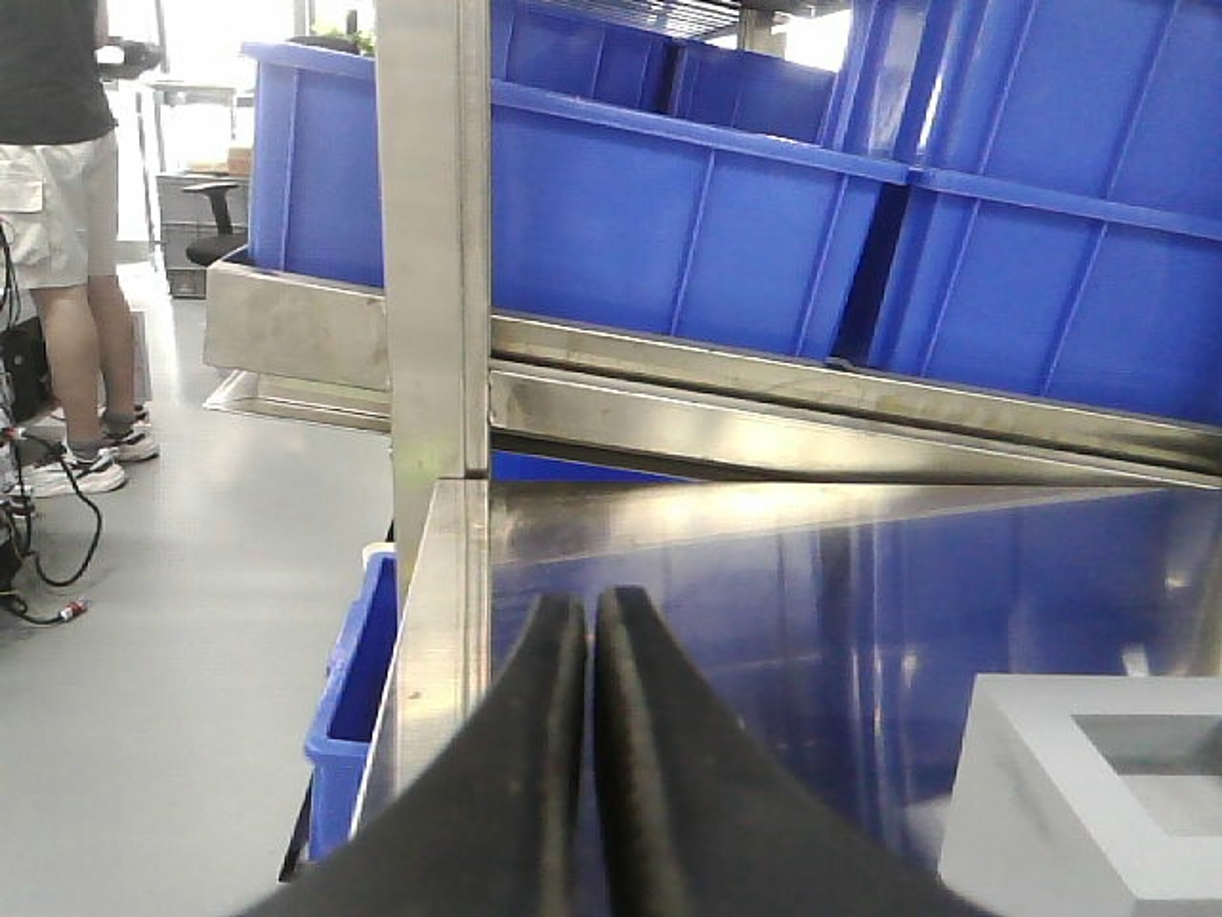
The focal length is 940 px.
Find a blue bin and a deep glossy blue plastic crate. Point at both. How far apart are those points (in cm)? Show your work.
Blue bin: pixel (340, 730), depth ≈ 85.0 cm
Deep glossy blue plastic crate: pixel (638, 220), depth ≈ 69.5 cm
Difference in the image plane ≈ 49.8 cm
Depth difference = 85.0 - 69.5 = 15.5 cm
Distance = √(difference in the image plane² + depth difference²) = √(49.8² + 15.5²) = 52.2 cm
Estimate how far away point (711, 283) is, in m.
0.715
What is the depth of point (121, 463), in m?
2.627
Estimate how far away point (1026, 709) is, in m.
0.284
